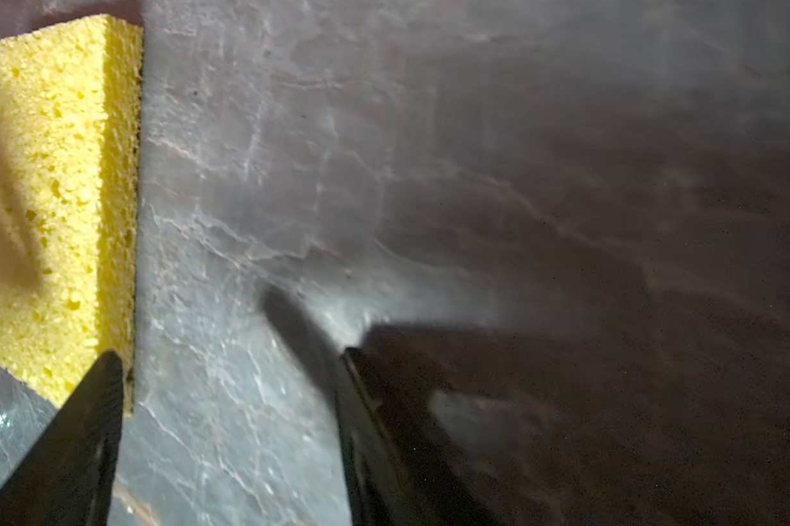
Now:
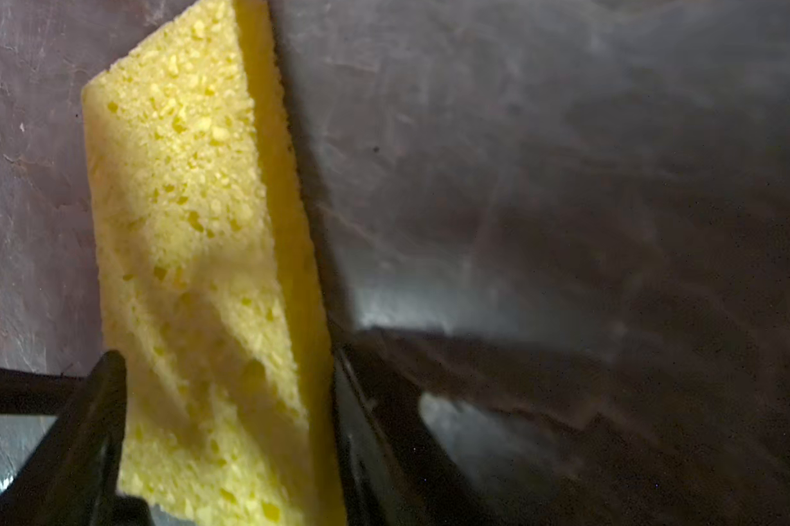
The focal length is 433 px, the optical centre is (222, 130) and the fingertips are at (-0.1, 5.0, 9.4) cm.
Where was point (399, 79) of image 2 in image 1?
[207, 40]
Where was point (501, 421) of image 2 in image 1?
[264, 266]
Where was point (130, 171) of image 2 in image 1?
[20, 131]
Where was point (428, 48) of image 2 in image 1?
[222, 16]
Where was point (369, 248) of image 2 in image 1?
[193, 166]
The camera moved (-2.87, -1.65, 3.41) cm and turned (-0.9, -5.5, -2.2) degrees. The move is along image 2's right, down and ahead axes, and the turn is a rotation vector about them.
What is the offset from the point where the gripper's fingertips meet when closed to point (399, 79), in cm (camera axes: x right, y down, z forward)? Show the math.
Match in image 1: (207, 40)
Lens distortion: small
Corrected for the turn = (207, 40) rotated by (0.9, 5.5, 2.2) degrees = (252, 33)
Disparity in x = 252 - 399 = -147 px
Pixels from centre = 252 - 222 = 30 px
Depth = (focal length * move right - pixels from centre * move ahead) / disparity = (433 * (-2.87) - 30 * 3.41) / (-147) = (-1242.71 - 102.3) / (-147) = -1345.01 / (-147) = 9.1 cm
Right of the camera = (x - centre x) * depth / focal length = (399 - 222) * 9.1 / 433 = 3.7 cm
Down from the camera = (y - centre y) * depth / focal length = (79 - 130) * 9.1 / 433 = -1.1 cm
From the fingertips = (right, down, depth) - fingertips = (3.7, -1.1, 9.1) - (-0.1, 5.0, 9.4) = (3.8, -6.1, -0.3) cm
If I closed now, would that point be between the fingertips? no
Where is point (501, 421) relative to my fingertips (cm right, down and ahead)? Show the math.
Match in image 1: (264, 266)
Lens distortion: small
Corrected for the turn = (264, 266) rotated by (0.9, 5.5, 2.2) degrees = (301, 263)
Disparity in x = 301 - 501 = -200 px
Pixels from centre = 301 - 222 = 79 px
Depth = (focal length * move right - pixels from centre * move ahead) / disparity = (433 * (-2.87) - 79 * 3.41) / (-200) = (-1242.71 - 269.39) / (-200) = -1512.1 / (-200) = 7.6 cm
Right of the camera ~ 4.9 cm
Down from the camera ~ 4.8 cm
From the fingertips = (right, down, depth) - fingertips = (4.9, 4.8, 7.6) - (-0.1, 5.0, 9.4) = (5.0, -0.2, -1.8) cm
If I closed now, would that point be between the fingertips? maybe
